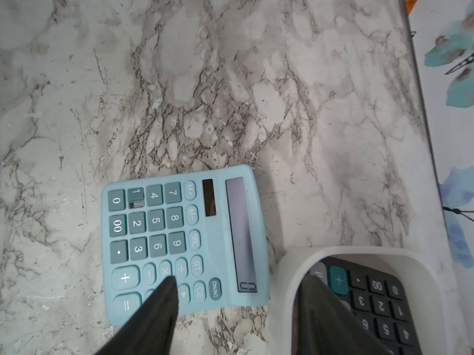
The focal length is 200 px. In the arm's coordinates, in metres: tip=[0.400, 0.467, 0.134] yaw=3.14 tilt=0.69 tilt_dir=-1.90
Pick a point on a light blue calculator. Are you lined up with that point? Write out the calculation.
Light blue calculator: at (182, 226)
Spot straight below the gripper: (212, 255)
Gap right in the image: about -0.027 m
Gap up in the image: about 0.024 m
Image right, in the arm's axes = (cos(yaw), sin(yaw)) = (cos(3.14), sin(3.14)) = (-1.000, 0.002)
Image up, in the arm's axes = (-sin(yaw), cos(yaw)) = (-0.002, -1.000)
Move = gap right * image right + gap up * image up = -0.027 * (-1.000, 0.002) + 0.024 * (-0.002, -1.000) = (0.027, -0.024) m
New position = tip + move = (0.400, 0.467) + (0.027, -0.024) = (0.427, 0.443) m
Length of the move = sqrt(0.027^2 + (-0.024)^2) = 0.036 m
Lined up (within 0.02 m)? 0.036 >= 0.02, so no
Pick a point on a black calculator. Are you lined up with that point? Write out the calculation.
Black calculator: at (369, 291)
Spot straight below the gripper: (212, 255)
Gap right in the image: about 0.138 m
Gap up in the image: about -0.029 m
Image right, in the arm's axes = (cos(yaw), sin(yaw)) = (cos(3.14), sin(3.14)) = (-1.000, 0.002)
Image up, in the arm's axes = (-sin(yaw), cos(yaw)) = (-0.002, -1.000)
Move = gap right * image right + gap up * image up = 0.138 * (-1.000, 0.002) + (-0.029) * (-0.002, -1.000) = (-0.138, 0.029) m
New position = tip + move = (0.400, 0.467) + (-0.138, 0.029) = (0.262, 0.496) m
Length of the move = sqrt((-0.138)^2 + 0.029^2) = 0.141 m
Lined up (within 0.02 m)? 0.141 >= 0.02, so no
